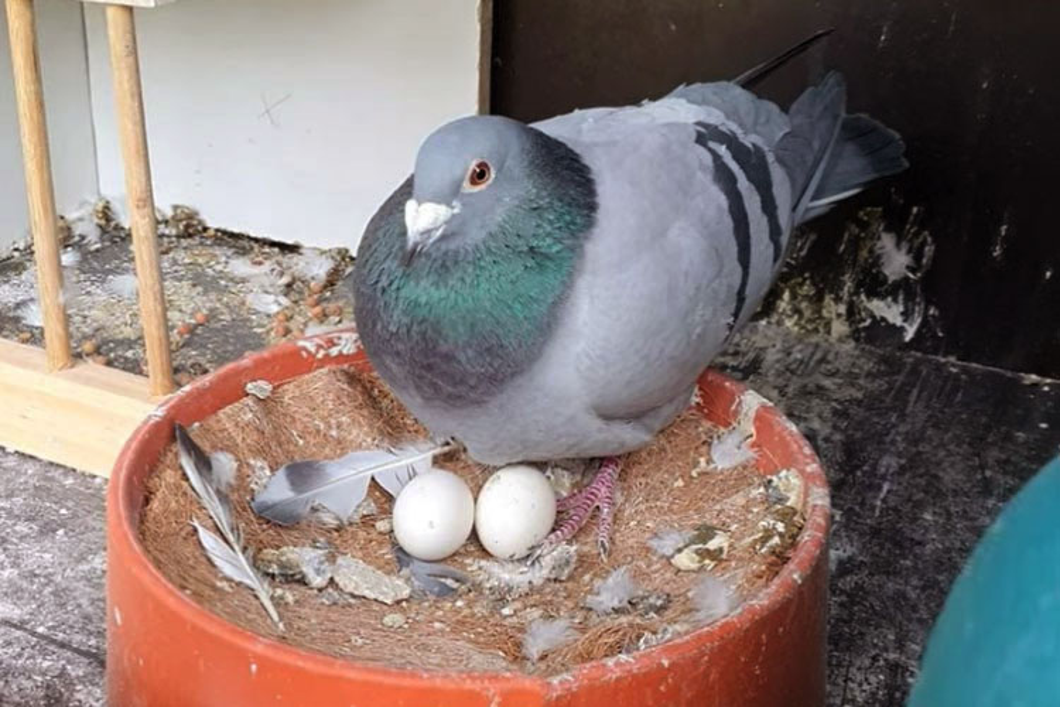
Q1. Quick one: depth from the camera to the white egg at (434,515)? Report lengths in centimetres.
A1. 84.0 centimetres

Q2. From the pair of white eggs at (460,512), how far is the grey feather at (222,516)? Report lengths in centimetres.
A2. 9.7 centimetres

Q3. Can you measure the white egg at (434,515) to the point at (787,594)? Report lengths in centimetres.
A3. 16.3 centimetres

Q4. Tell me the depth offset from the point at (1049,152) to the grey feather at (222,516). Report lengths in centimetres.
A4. -32.0 centimetres

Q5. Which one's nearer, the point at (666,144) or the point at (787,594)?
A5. The point at (787,594)

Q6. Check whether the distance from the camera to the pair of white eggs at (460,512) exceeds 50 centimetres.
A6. Yes

